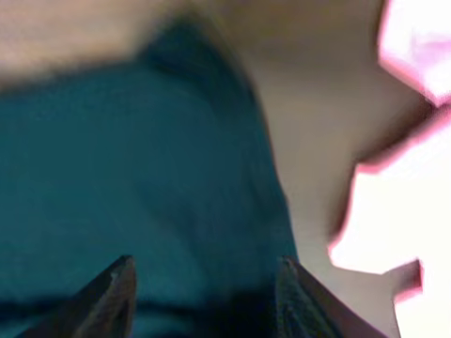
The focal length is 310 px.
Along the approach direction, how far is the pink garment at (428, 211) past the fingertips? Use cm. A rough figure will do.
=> 9
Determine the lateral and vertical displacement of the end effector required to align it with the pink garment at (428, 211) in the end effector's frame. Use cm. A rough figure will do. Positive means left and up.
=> (-14, -4)
